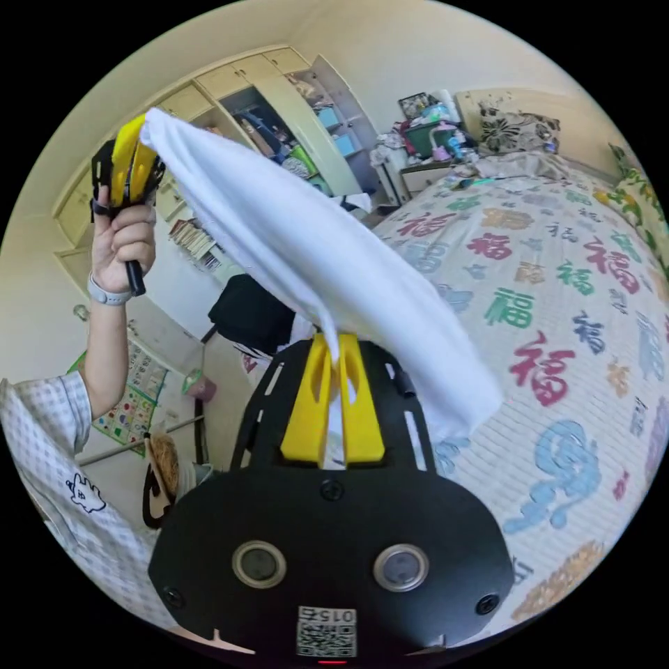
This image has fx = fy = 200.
Q1. Depth of the point at (386, 182) from the viewer?
(A) 9.9 feet
(B) 4.4 feet
(C) 3.0 feet
(D) 6.6 feet
A1. (B) 4.4 feet

Q2. I need to know which of the point at (472, 336) and the point at (169, 340) is farther from the camera.
(A) the point at (472, 336)
(B) the point at (169, 340)
A2. (B) the point at (169, 340)

Q3. Check whether the point at (267, 323) lies at a greater depth than the point at (208, 266).
(A) No
(B) Yes
A3. (A) No

Q4. What's the distance between the point at (208, 266) and the point at (472, 336)?
(A) 6.8 feet
(B) 14.3 feet
(C) 9.9 feet
A4. (A) 6.8 feet

Q5. Is the point at (208, 408) less than 9 feet from the camera?
(A) Yes
(B) No
A5. (A) Yes

